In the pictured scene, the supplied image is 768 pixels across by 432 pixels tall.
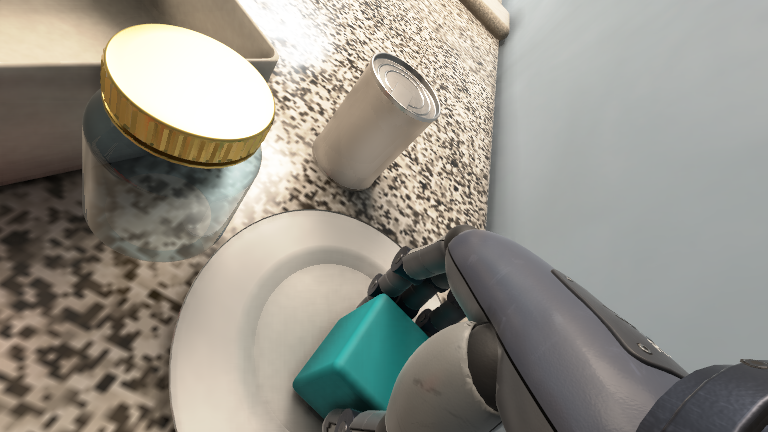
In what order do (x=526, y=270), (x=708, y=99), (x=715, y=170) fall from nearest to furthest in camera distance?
(x=526, y=270) < (x=715, y=170) < (x=708, y=99)

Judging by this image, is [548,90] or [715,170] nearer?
[715,170]

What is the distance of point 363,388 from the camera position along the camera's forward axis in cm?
14.5

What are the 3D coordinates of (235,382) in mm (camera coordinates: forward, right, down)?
(156, -68, 77)

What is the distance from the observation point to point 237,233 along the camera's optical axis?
0.630ft

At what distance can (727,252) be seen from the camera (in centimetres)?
18.2

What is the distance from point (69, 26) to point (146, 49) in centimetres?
15.1

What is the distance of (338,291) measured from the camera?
0.221 meters

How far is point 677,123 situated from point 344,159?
0.848 ft

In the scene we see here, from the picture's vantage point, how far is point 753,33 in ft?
0.842

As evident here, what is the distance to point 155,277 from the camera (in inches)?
6.65

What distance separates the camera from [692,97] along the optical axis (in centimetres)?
26.7

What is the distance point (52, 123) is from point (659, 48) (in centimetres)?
47.5

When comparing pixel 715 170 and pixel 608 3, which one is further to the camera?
pixel 608 3

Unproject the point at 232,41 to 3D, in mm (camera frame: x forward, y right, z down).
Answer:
(218, -97, -112)

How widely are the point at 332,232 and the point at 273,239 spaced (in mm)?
43

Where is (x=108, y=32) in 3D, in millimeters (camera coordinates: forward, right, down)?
(220, -178, -118)

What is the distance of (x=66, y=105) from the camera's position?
0.448ft

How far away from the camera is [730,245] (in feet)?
0.599

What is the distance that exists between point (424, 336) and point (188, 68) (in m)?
0.159

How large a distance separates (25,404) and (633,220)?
33.6cm

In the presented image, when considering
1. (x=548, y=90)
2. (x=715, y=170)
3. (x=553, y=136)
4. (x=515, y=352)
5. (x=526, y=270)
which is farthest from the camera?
(x=548, y=90)

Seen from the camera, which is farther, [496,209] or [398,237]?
[496,209]
